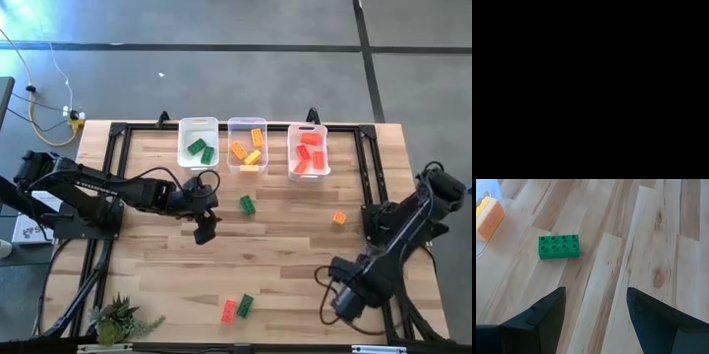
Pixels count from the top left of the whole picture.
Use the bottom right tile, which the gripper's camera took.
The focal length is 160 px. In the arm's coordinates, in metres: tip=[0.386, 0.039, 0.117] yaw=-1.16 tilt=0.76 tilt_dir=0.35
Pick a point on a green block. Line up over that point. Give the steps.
Green block: at (558, 246)
Spot straight below the gripper: (586, 317)
Offset right in the image ≈ -0.046 m
Offset up in the image ≈ 0.104 m
Image right, in the arm's axes = (cos(yaw), sin(yaw)) = (cos(-1.16), sin(-1.16)) = (0.399, -0.917)
Image up, in the arm's axes = (-sin(yaw), cos(yaw)) = (0.917, 0.399)
Move = offset right × image right + offset up × image up = -0.046 × (0.399, -0.917) + 0.104 × (0.917, 0.399) = (0.077, 0.084) m
Target = tip + move = (0.386, 0.039) + (0.077, 0.084) = (0.463, 0.123) m
Length of the move = √(0.077² + 0.084²) = 0.114 m
Lined up before the move (within 0.02 m)? 0.114 ≥ 0.02, so no
